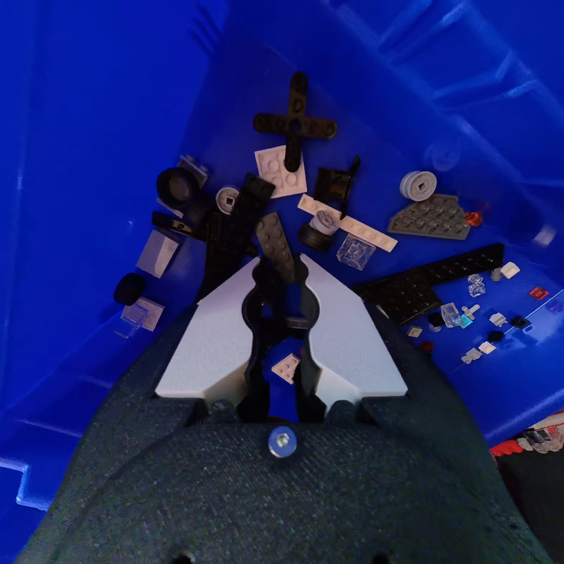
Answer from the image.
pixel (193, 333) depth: 8.1 centimetres
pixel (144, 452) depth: 4.9 centimetres
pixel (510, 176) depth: 8.8 centimetres
